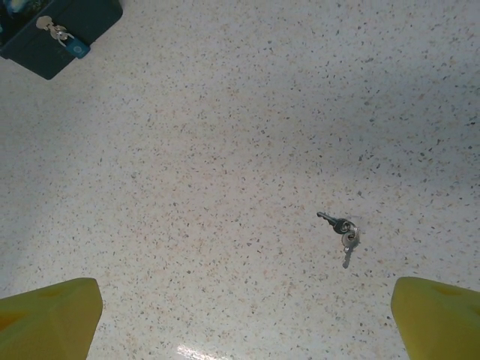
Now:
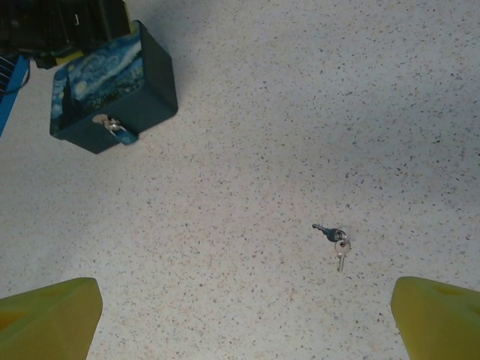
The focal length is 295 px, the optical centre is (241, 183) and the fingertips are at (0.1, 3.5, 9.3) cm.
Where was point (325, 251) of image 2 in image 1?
[330, 243]
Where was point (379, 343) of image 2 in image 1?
[384, 349]
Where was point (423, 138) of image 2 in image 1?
[455, 118]
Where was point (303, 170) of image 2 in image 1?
[310, 149]
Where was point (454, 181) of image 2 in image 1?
out of view
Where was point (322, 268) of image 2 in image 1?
[326, 263]
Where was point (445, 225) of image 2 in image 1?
[473, 222]
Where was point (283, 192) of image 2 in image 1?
[286, 173]
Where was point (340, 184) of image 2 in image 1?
[352, 167]
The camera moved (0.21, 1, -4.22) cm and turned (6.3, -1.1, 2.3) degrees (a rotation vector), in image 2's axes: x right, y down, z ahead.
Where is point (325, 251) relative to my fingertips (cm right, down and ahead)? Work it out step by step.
Same point in image 1: (330, 243)
Lens distortion: small
Corrected for the turn = (330, 243) rotated by (-6.3, 1.1, -2.3) degrees = (342, 274)
Disparity in y = 274 - 251 = 23 px
Pixels from centre = 274 - 183 = 91 px
Depth = (focal length * move down - pixels from centre * move ahead) / disparity = (295 * 1 - 91 * (-4.22)) / 23 = (295 - (-384.02)) / 23 = 679.02 / 23 = 29.5 cm
Right of the camera = (x - centre x) * depth / focal length = (325 - 241) * 29.5 / 295 = 8.4 cm
Down from the camera = (y - centre y) * depth / focal length = (251 - 183) * 29.5 / 295 = 6.8 cm
From the fingertips = (right, down, depth) - fingertips = (8.4, 6.8, 29.5) - (0.1, 3.5, 9.3) = (8.3, 3.3, 20.2) cm
Between the fingers? no
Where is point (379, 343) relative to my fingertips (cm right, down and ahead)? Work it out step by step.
Same point in image 1: (384, 349)
Lens distortion: small
Corrected for the turn = (384, 349) rotated by (-6.3, 1.1, -2.3) degrees = (410, 390)
Disparity in y = 390 - 343 = 47 px
Pixels from centre = 390 - 183 = 207 px
Depth = (focal length * move down - pixels from centre * move ahead) / disparity = (295 * 1 - 207 * (-4.22)) / 47 = (295 - (-873.54)) / 47 = 1168.54 / 47 = 24.9 cm
Right of the camera ≈ 11.8 cm
Down from the camera ≈ 13.7 cm
From the fingertips = (right, down, depth) - fingertips = (11.8, 13.7, 24.9) - (0.1, 3.5, 9.3) = (11.7, 10.2, 15.6) cm
Between the fingers? no
